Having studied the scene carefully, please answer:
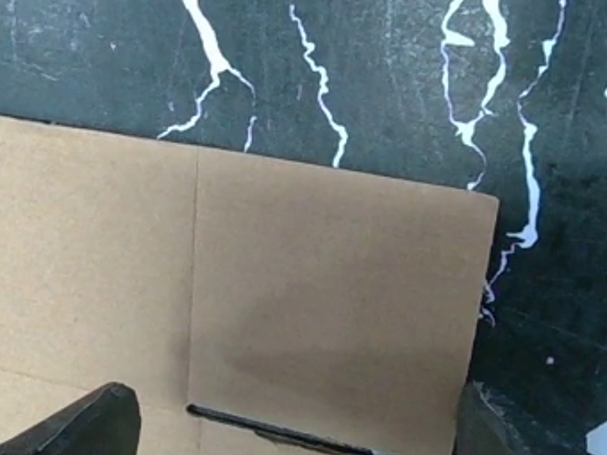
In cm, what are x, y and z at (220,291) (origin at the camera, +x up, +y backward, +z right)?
(-1.4, -16.1, -1.7)

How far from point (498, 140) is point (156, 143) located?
6.7cm

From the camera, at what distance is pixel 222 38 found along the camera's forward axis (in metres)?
0.150

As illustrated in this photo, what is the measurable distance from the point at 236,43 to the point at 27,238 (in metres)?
0.065

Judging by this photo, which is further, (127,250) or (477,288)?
(127,250)

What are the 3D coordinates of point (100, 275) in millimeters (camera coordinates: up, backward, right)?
(-11, -170, -44)

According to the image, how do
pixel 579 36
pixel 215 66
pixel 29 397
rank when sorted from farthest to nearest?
pixel 29 397, pixel 215 66, pixel 579 36

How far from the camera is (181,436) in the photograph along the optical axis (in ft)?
0.567

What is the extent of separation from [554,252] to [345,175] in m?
0.041

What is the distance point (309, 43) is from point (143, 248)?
5.5cm

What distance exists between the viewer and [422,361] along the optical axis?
151 mm

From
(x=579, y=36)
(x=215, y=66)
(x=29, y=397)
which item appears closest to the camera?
(x=579, y=36)

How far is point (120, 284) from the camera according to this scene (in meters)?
0.169

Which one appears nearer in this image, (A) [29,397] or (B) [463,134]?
(B) [463,134]

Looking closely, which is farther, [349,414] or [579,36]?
[349,414]

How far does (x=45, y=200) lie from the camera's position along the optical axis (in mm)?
170

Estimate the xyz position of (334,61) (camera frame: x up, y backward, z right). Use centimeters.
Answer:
(3.0, -14.4, 0.6)

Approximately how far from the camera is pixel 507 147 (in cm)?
13.7

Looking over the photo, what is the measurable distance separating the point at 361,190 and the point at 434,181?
0.014m

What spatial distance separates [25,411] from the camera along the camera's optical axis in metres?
0.185

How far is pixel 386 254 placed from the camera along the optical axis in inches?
5.84

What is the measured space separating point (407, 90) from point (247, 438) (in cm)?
8.2

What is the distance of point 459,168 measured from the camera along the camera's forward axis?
0.462ft
